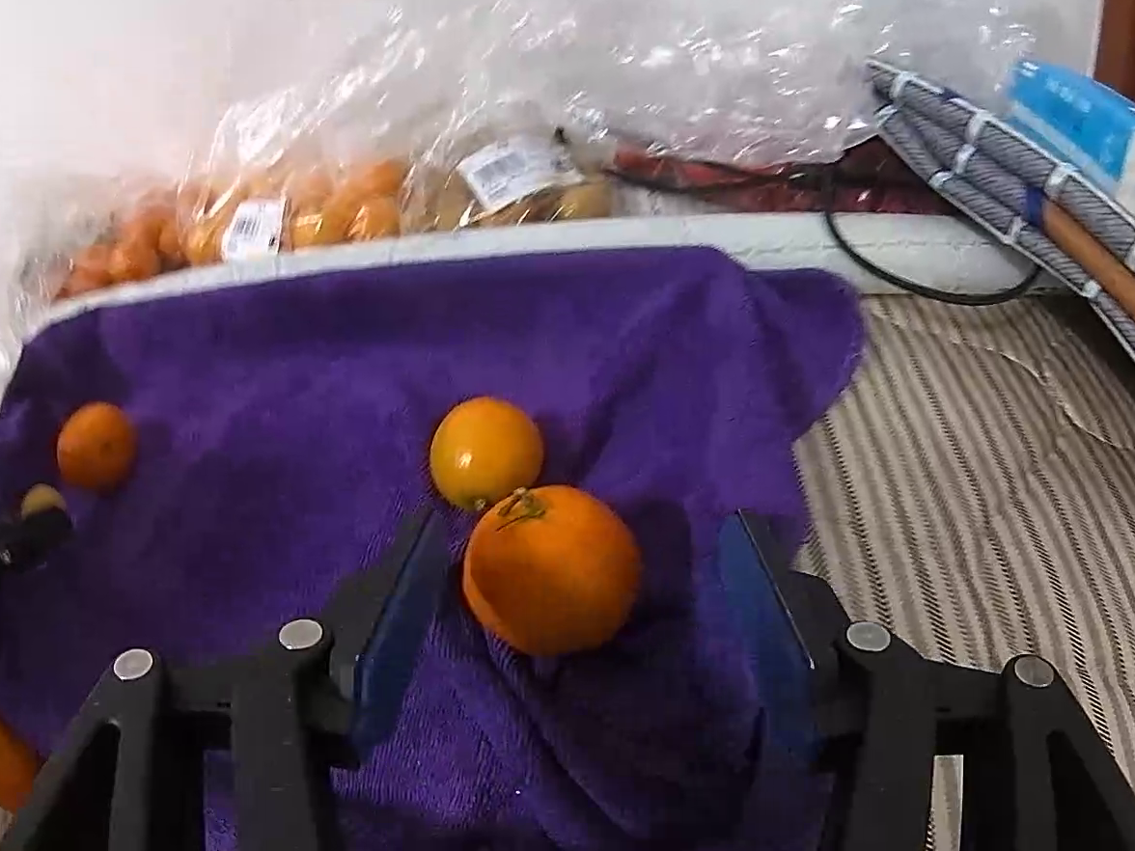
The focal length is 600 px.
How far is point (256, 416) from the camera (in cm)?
21.8
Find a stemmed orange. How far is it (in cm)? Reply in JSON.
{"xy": [554, 571], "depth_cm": 12.5}
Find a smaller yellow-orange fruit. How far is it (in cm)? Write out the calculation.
Location: (486, 451)
Edges: (429, 473), (537, 427)
Size in the image = sqrt((537 - 429)**2 + (473 - 427)**2) = 117 px
True size ~ 3.4 cm
Depth = focal length * true size / size in the image = 600 * 3.4 / 117 = 17.4 cm
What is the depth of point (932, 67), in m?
0.283
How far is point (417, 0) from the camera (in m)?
0.300
